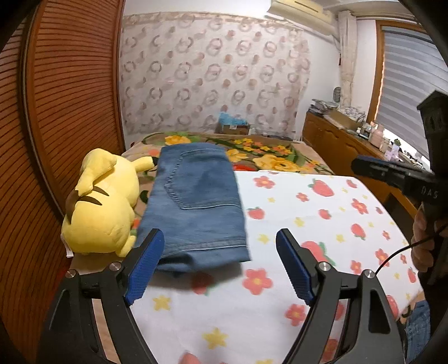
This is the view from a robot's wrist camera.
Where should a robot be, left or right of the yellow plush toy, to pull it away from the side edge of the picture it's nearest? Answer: right
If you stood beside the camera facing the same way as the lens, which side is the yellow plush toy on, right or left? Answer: left
